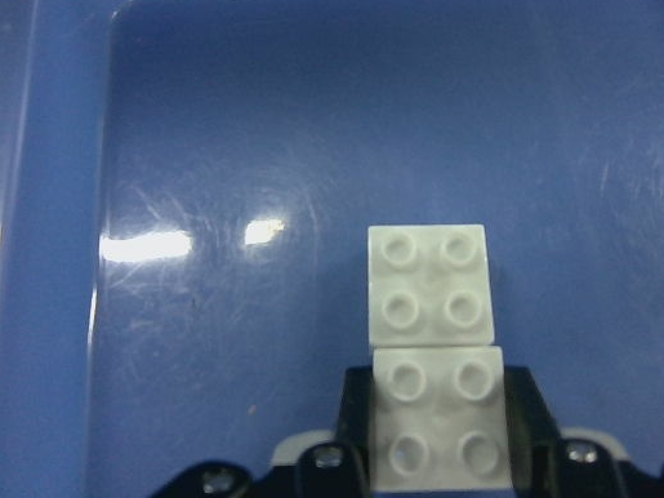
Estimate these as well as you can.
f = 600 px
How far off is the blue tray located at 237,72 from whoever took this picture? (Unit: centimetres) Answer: ~20.5cm
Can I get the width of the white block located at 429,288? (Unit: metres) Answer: ~0.031m
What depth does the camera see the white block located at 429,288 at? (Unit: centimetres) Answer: ~15.5cm
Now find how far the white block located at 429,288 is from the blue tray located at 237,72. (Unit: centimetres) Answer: ~10.4cm
